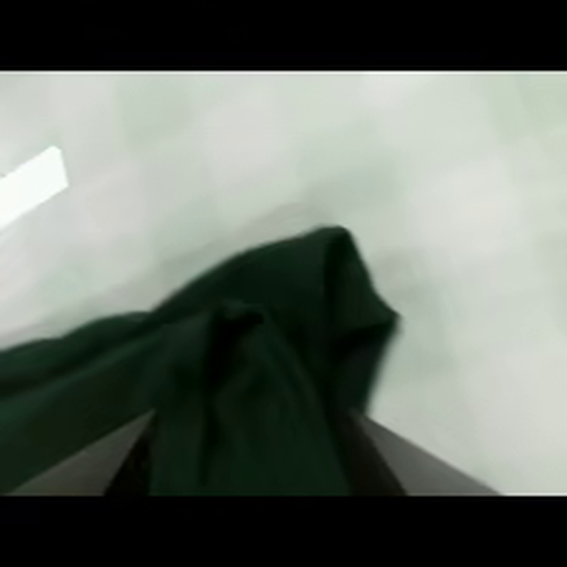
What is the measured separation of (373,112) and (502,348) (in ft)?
0.36

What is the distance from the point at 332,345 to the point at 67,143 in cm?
18.7

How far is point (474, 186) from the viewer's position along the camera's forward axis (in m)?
0.23

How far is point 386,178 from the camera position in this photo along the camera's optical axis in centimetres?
24.1

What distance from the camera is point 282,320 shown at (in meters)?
0.24

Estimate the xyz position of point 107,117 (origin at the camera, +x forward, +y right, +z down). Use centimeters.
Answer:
(30.5, -7.3, -10.4)

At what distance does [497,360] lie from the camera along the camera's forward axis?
0.731ft

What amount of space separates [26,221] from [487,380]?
249 millimetres

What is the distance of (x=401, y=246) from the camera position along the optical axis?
23.8 centimetres

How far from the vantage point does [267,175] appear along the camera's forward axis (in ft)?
0.86

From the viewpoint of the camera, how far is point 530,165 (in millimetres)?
219

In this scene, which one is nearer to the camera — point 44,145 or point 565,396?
point 565,396

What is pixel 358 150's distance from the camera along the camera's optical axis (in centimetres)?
24.6

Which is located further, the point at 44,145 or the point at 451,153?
the point at 44,145

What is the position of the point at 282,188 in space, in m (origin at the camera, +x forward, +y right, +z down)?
(0.261, 0.016, -0.057)

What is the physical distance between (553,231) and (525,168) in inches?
1.03

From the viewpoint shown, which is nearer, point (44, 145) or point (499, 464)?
point (499, 464)

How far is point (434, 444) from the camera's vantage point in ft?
0.76

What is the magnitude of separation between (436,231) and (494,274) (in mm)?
28

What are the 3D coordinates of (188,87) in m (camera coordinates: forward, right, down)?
(0.282, -0.028, -0.111)

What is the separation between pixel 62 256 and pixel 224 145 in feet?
0.35
